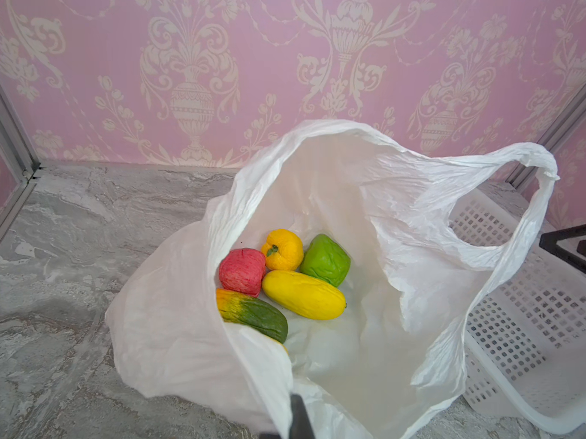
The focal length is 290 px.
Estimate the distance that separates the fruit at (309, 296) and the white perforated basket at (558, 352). 39.5 cm
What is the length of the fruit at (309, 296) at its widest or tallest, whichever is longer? 12.1 cm
